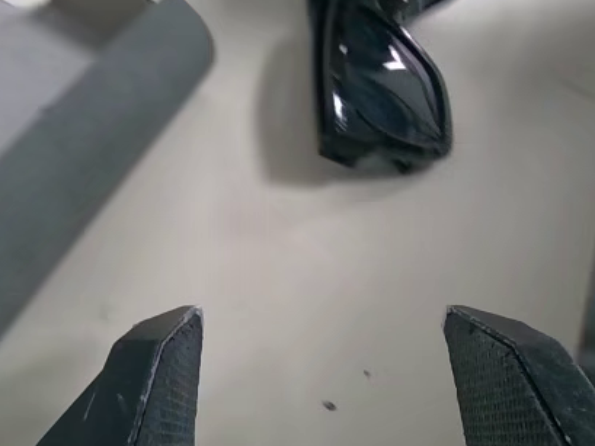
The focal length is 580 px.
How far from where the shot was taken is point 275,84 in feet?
0.67

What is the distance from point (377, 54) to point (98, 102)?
0.296 ft

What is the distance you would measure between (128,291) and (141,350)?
80 millimetres

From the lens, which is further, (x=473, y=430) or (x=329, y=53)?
(x=329, y=53)

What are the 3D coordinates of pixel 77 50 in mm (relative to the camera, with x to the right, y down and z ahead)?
(-71, -56, 186)

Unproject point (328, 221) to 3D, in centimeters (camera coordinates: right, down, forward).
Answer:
(0.9, 0.0, 17.8)

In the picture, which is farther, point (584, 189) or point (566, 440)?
point (584, 189)

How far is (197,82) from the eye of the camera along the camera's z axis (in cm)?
18.1

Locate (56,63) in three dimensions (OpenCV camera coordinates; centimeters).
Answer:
(-7.6, -5.0, 18.1)

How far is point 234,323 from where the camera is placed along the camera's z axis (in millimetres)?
151

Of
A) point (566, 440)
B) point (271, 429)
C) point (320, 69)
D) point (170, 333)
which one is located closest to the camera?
point (566, 440)

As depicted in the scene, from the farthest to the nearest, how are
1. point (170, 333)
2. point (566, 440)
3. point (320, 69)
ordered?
point (320, 69) → point (170, 333) → point (566, 440)

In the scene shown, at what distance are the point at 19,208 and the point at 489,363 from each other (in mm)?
106

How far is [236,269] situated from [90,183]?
0.04 m

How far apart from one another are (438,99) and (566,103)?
0.236 ft

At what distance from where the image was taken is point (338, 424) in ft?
0.45

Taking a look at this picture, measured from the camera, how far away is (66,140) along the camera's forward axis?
13.9cm

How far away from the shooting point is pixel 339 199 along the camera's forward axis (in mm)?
183

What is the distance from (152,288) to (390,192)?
8.3 cm

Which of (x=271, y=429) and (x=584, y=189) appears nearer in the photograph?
(x=271, y=429)

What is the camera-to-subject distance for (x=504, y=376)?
7.8 cm

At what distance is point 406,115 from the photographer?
0.18 meters

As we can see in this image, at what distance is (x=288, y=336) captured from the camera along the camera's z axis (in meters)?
0.15
